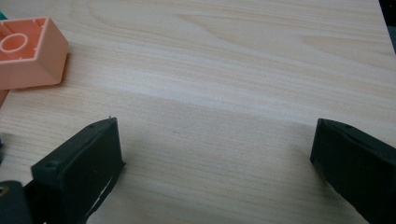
Relative to the camera, the spot at 101,54 sits at a depth of 129 mm.
The distance separating the pink brick located at 25,51 and the spot at 323,127 is roughly 142 mm.
The z-distance from the camera to the pink brick located at 25,51 is 102 mm.
When the spot at 269,159 and the spot at 30,191 are compared by distance to the camera, the closer is the spot at 30,191.
Along the camera's viewing axis, the spot at 323,127 is 78 mm out.
